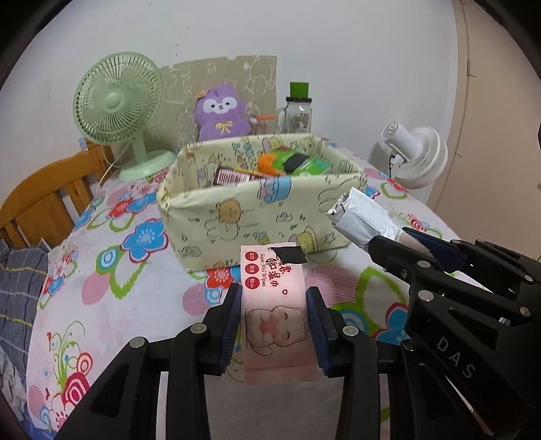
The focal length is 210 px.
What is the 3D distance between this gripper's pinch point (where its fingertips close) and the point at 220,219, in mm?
76

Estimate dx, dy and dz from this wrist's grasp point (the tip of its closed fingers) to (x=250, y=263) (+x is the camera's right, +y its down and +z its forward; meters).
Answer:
(-0.014, -0.018, 0.002)

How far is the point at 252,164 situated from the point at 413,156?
684mm

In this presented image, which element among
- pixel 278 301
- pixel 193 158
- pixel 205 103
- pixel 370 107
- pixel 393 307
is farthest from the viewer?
pixel 370 107

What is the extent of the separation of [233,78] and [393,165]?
645 mm

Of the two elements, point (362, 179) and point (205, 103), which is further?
point (205, 103)

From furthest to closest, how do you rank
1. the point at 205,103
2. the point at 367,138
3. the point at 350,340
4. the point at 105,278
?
1. the point at 367,138
2. the point at 205,103
3. the point at 105,278
4. the point at 350,340

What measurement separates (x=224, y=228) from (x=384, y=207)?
26.9cm

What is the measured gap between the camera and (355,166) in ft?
0.634

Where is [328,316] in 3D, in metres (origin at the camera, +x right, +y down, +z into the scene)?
(0.026, 0.037, 0.089)

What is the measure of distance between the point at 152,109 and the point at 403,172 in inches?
33.13

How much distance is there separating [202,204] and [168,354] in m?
0.115

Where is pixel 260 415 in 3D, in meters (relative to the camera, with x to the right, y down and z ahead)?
(-0.009, 0.134, 0.113)

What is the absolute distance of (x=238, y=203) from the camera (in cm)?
16.2

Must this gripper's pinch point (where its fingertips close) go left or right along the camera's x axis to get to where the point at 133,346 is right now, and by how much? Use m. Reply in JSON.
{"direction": "left", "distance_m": 0.054}

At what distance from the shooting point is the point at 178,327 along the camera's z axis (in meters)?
0.167

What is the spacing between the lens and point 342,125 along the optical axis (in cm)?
68.0

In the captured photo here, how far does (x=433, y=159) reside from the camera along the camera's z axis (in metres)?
0.537

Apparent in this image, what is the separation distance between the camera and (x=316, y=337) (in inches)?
3.44

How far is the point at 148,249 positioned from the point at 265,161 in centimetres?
18.8

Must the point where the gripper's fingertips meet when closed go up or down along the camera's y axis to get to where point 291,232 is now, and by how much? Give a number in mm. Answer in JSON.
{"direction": "up", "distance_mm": 39}

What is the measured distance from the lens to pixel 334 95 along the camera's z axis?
23.37 inches

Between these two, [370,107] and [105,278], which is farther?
[370,107]

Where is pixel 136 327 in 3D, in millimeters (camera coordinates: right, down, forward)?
(-137, 91, 161)

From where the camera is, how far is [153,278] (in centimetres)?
20.8

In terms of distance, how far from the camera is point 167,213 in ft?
0.490

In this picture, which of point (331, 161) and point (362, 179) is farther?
point (331, 161)
